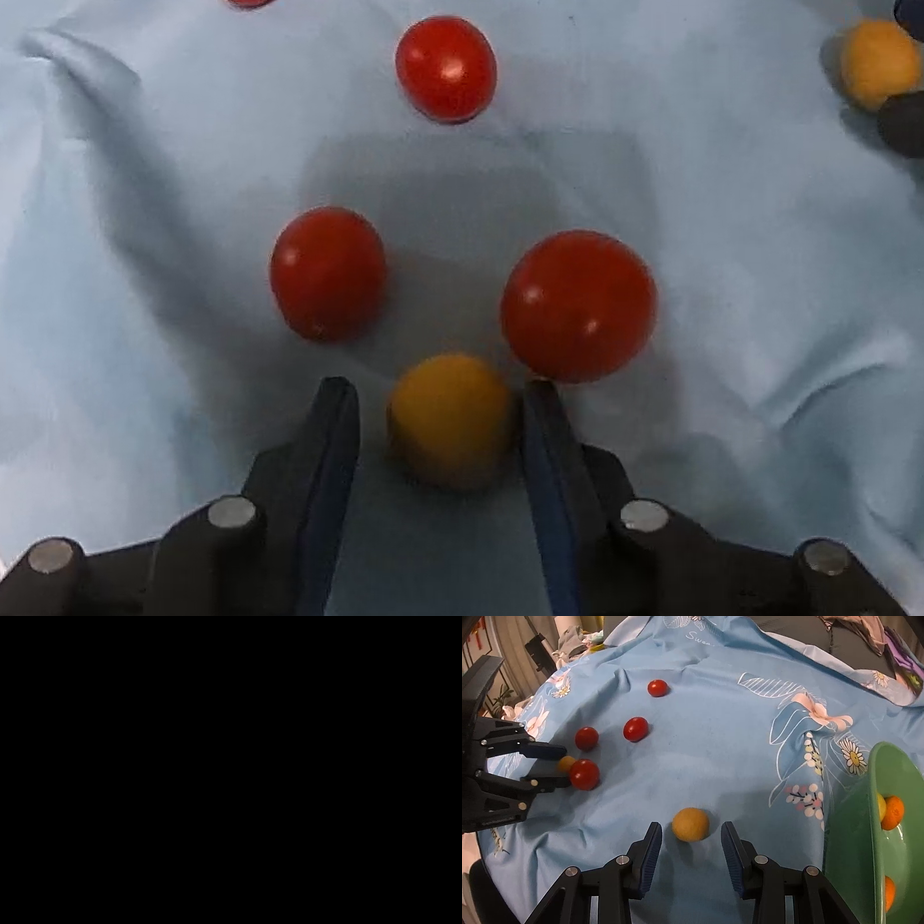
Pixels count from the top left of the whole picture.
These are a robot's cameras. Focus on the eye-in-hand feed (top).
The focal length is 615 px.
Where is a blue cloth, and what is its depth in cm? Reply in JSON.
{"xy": [643, 150], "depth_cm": 14.9}
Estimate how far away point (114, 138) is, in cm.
15.9
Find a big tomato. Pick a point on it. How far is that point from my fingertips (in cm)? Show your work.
Where the fingertips would meet: pixel (445, 403), depth ≈ 13.1 cm
Big tomato: pixel (578, 306), depth ≈ 10.9 cm
Ahead = object depth − fingertip depth = 10.9 − 13.1 = -2.2 cm
Right of the fingertips ≈ 2.4 cm
Down from the fingertips ≈ -2.4 cm
Straight-line distance = √(ahead² + right² + down²) = √((-2.2)² + 2.4² + (-2.4)²) = 4.0 cm
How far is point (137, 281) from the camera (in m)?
0.123
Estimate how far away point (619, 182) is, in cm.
14.6
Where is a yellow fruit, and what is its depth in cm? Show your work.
Pixel: (450, 433)
Edge pixels: (440, 486), (460, 353)
Span in pixels = √((460 − 440)² + (486 − 353)²) = 134 px
Actual span ≈ 2.6 cm
Depth = focal length × actual span / span in pixels = 615 × 2.6 / 134 = 11.9 cm
